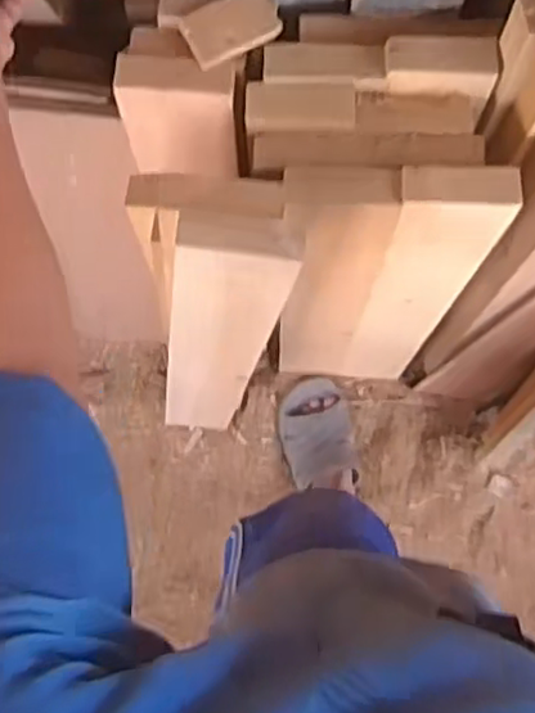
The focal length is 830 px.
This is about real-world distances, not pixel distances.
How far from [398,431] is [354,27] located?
0.822 m

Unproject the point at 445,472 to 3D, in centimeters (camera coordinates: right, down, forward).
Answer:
(29.7, 19.0, 143.1)

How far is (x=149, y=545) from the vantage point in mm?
1419

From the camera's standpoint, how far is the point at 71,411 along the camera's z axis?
1.450 feet

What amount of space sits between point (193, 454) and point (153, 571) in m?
0.206

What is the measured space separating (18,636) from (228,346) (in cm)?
64.4

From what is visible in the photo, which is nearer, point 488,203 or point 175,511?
point 488,203

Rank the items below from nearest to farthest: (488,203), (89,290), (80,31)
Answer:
(488,203) → (80,31) → (89,290)

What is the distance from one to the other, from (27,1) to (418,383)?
83.8 centimetres

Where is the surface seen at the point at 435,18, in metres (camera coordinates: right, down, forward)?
(0.151, -0.303, 0.722)

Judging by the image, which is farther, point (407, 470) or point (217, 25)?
point (407, 470)

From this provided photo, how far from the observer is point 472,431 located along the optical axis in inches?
55.44

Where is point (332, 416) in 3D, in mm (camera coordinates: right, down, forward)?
(107, 97, 1400)

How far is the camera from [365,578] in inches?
26.93

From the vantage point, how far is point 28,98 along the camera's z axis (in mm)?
888

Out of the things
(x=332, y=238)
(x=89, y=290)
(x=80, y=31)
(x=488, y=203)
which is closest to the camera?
(x=488, y=203)

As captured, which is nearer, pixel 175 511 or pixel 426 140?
pixel 426 140

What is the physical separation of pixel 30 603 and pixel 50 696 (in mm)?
41

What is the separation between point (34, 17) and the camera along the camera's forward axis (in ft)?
3.104

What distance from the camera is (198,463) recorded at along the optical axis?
140.5 cm

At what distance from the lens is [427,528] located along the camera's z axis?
142.9cm

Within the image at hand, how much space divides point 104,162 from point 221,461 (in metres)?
0.530

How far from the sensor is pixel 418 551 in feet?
4.699
